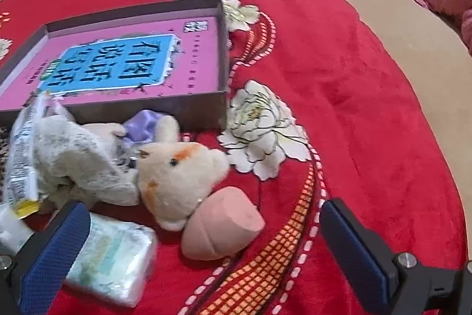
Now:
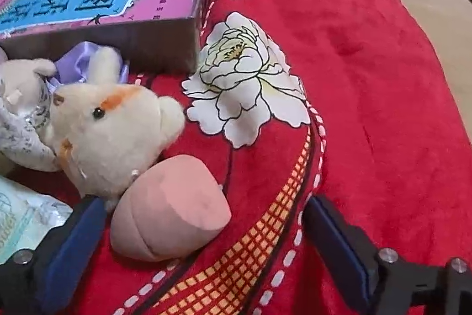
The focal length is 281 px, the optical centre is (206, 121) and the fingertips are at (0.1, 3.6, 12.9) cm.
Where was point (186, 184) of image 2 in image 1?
[237, 203]
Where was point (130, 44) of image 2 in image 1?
[175, 109]
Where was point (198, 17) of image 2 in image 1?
[226, 89]
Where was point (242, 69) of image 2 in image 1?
[262, 126]
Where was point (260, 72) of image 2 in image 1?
[275, 127]
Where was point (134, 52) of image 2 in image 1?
[182, 117]
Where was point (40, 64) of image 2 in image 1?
[115, 127]
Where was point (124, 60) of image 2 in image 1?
[179, 124]
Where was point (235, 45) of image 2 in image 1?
[255, 107]
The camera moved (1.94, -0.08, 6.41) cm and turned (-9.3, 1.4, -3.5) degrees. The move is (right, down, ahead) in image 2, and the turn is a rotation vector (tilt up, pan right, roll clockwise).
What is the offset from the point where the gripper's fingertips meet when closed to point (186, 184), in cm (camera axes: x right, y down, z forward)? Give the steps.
Match in image 1: (237, 203)
Lens distortion: small
With the camera's turn undone = (237, 203) rotated by (9.3, -1.4, 3.5) degrees = (226, 157)
Disparity in x = 226 − 186 = 40 px
Pixels from centre = 226 − 206 = 20 px
Depth = (focal length × move right − pixels from centre × move ahead) / disparity = (281 × 1.94 − 20 × 6.41) / 40 = (545.14 − 128.2) / 40 = 416.94 / 40 = 10.4 cm
Right of the camera = (x − centre x) × depth / focal length = (186 − 206) × 10.4 / 281 = -0.7 cm
Down from the camera = (y − centre y) × depth / focal length = (184 − 121) × 10.4 / 281 = 2.3 cm
From the fingertips = (right, down, depth) − fingertips = (-0.7, 2.3, 10.4) − (0.1, 3.6, 12.9) = (-0.8, -1.3, -2.5) cm
Is that point where the fingertips would close? no
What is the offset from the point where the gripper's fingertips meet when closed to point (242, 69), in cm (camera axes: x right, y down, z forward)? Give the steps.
Match in image 1: (262, 126)
Lens distortion: too large to triangulate
Depth by eye ≈ 14.9 cm
Right of the camera = (x − centre x) × depth / focal length = (242 − 206) × 14.9 / 281 = 1.9 cm
Down from the camera = (y − centre y) × depth / focal length = (69 − 121) × 14.9 / 281 = -2.8 cm
From the fingertips = (right, down, depth) − fingertips = (1.9, -2.8, 14.9) − (0.1, 3.6, 12.9) = (1.8, -6.4, 2.0) cm
Is that point where the fingertips would close? no
